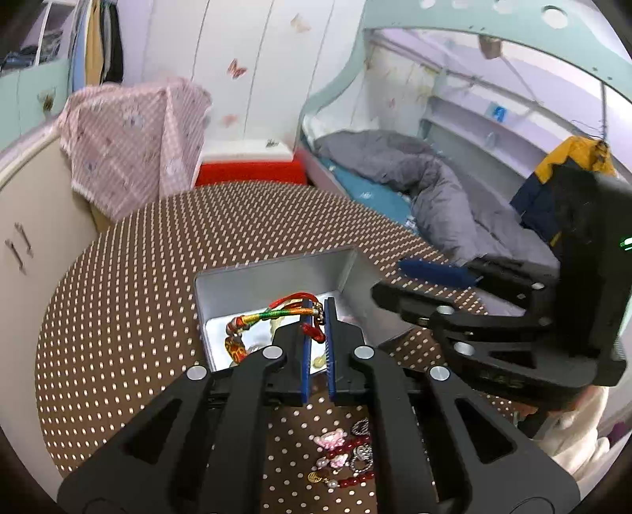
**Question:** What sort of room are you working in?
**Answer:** It looks like a bedroom, with a bed under a pale green frame, shelves and hanging clothes.

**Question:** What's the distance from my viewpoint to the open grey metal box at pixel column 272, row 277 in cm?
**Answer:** 19.7 cm.

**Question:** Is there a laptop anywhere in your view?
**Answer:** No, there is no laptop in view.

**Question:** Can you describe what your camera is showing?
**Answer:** My black gripper jaws with blue inner edges are holding colourful beaded jewellery above an open grey box, with more beaded pieces lying nearby and a bed and clothes in the background.

